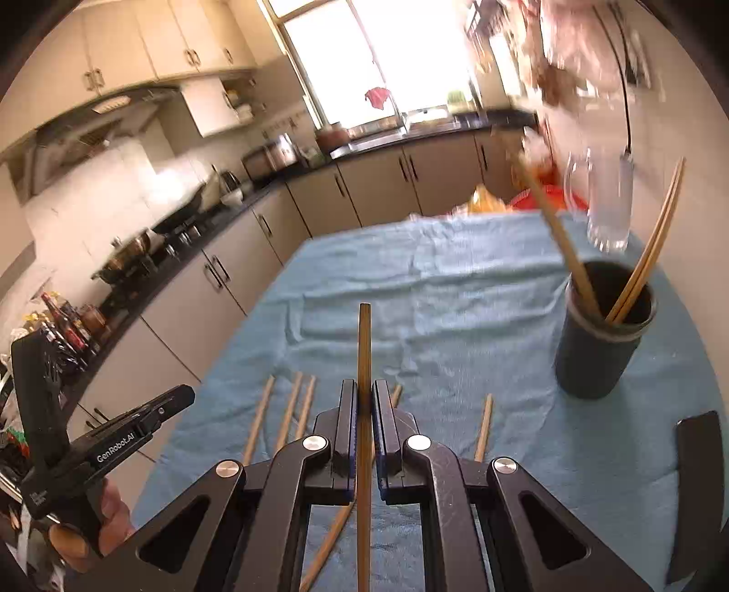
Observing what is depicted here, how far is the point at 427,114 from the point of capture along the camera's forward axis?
48.29 inches

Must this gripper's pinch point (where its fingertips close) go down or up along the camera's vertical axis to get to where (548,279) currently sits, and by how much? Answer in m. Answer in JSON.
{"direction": "up", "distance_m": 0.083}

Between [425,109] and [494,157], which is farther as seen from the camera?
[425,109]

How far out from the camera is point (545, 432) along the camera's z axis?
0.598ft

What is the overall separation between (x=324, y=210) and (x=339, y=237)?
3.582ft

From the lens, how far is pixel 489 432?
205mm

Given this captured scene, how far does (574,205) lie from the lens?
322mm

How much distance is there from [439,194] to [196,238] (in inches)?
47.90

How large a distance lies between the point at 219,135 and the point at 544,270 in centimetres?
199.7

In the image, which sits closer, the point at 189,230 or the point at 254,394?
the point at 254,394

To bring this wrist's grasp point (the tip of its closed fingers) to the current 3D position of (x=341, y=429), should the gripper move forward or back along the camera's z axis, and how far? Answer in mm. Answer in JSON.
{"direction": "back", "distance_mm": 42}

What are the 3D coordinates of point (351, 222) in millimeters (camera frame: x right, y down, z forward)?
(-46, -550, 1596)

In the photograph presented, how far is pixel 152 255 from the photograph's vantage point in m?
1.092

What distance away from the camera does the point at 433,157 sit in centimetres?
119.5

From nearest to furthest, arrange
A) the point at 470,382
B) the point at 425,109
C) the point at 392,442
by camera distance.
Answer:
the point at 392,442 → the point at 470,382 → the point at 425,109

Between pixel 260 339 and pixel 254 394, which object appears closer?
pixel 254 394

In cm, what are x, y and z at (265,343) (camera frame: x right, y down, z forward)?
(-14.0, 4.2, 40.2)

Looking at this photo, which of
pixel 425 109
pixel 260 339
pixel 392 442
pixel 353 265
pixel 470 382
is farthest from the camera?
pixel 425 109

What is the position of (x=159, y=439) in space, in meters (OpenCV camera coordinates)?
(-0.732, 0.454, 0.755)

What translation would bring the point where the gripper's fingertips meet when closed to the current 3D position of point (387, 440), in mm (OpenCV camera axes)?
(8, 2, -48)

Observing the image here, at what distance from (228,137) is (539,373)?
7.680 ft

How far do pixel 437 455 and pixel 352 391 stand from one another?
4.8 centimetres

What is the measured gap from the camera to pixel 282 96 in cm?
153.0

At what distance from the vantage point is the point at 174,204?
4.374 feet

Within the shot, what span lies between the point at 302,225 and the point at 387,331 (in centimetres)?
150.7

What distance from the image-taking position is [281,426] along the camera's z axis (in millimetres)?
281

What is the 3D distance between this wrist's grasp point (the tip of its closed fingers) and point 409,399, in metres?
0.146
